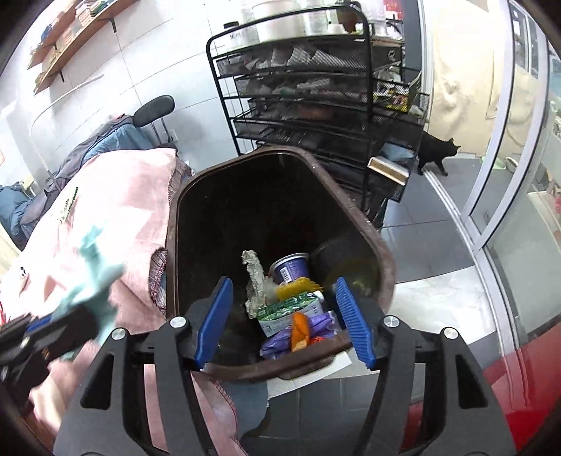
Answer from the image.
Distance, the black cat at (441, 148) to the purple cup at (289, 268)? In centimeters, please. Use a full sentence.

The purple cup at (289, 268) lies at a distance from the black cat at (441, 148) of about 128.2 centimeters.

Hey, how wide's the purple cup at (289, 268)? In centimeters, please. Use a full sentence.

The real-world width of the purple cup at (289, 268) is close to 5.2 centimeters.

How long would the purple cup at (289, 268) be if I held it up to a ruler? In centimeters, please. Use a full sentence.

Judging from the image, the purple cup at (289, 268) is about 8.4 centimeters long.

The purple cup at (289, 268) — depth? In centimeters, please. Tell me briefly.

The depth of the purple cup at (289, 268) is 43.1 centimeters.

